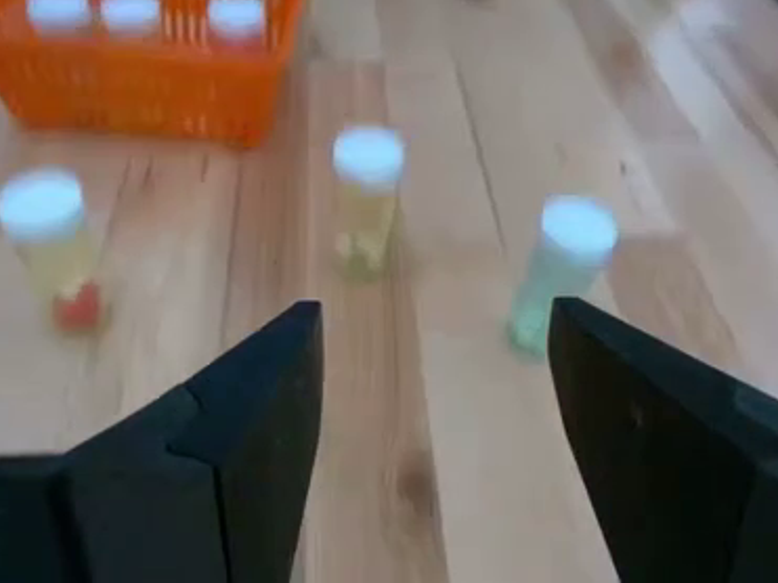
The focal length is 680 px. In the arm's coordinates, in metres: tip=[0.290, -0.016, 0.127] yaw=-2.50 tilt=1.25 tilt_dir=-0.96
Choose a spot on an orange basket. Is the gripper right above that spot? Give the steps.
Orange basket: at (87, 80)
Where the gripper would land: below the image
Offset right in the image ~ -0.140 m
Offset up in the image ~ 0.207 m
Image right, in the arm's axes = (cos(yaw), sin(yaw)) = (cos(-2.50), sin(-2.50)) = (-0.801, -0.598)
Image up, in the arm's axes = (-sin(yaw), cos(yaw)) = (0.598, -0.801)
Move = offset right * image right + offset up * image up = -0.140 * (-0.801, -0.598) + 0.207 * (0.598, -0.801) = (0.236, -0.082) m
Goal = tip + move = (0.290, -0.016) + (0.236, -0.082) = (0.526, -0.098) m
Length of the move = sqrt(0.236**2 + (-0.082)**2) = 0.250 m
Lined up (within 0.02 m)? 0.250 >= 0.02, so no
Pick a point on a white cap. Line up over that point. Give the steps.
White cap: at (38, 198)
Where the gripper would land: below the image
Offset right in the image ~ -0.117 m
Offset up in the image ~ 0.100 m
Image right, in the arm's axes = (cos(yaw), sin(yaw)) = (cos(-2.50), sin(-2.50)) = (-0.801, -0.598)
Image up, in the arm's axes = (-sin(yaw), cos(yaw)) = (0.598, -0.801)
Move = offset right * image right + offset up * image up = -0.117 * (-0.801, -0.598) + 0.100 * (0.598, -0.801) = (0.154, -0.010) m
Goal = tip + move = (0.290, -0.016) + (0.154, -0.010) = (0.444, -0.026) m
Length of the move = sqrt(0.154**2 + (-0.010)**2) = 0.154 m
Already lined up (within 0.02 m)? 0.154 >= 0.02, so no
